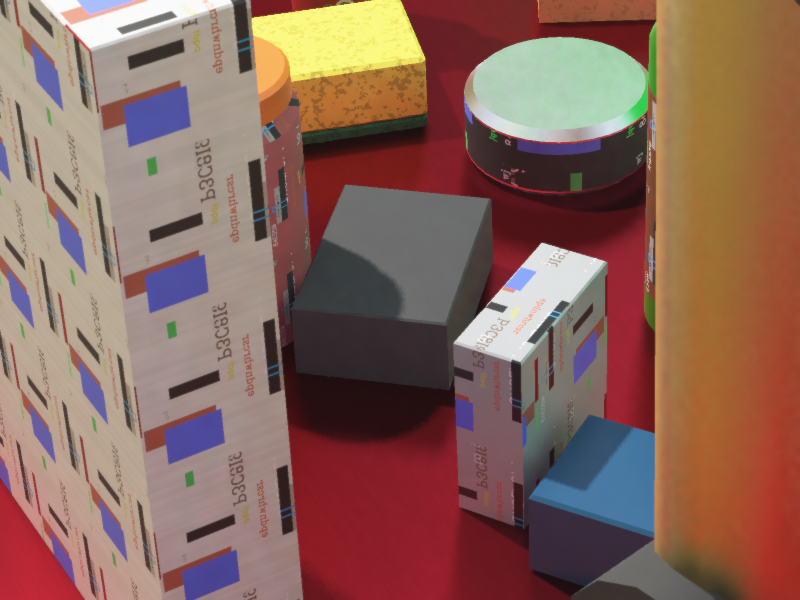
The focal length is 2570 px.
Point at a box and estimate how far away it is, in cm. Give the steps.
Pixel: (529, 379)
Endpoints: (528, 523), (530, 256)
Apparent size = sqrt((530 - 528)^2 + (523 - 256)^2) = 267 px
True size ≈ 10.0 cm
Depth = focal length * true size / apparent size = 2570 * 10.0 / 267 = 96.3 cm
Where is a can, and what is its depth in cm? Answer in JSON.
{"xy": [557, 116], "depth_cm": 112.5}
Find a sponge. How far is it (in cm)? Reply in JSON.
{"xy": [351, 68], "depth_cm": 116.0}
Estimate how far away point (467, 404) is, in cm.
94.1
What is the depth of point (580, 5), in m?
1.249
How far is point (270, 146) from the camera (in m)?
0.992
